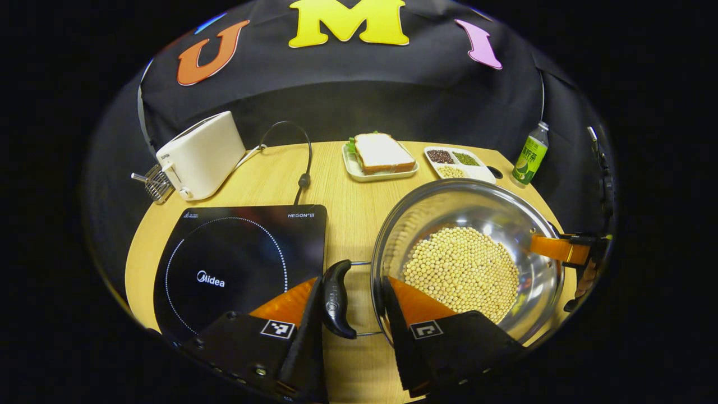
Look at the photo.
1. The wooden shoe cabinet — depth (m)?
not in frame
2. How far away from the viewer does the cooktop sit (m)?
~0.147 m
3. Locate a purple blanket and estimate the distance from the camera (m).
no purple blanket in this image
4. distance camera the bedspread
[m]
no bedspread in this image
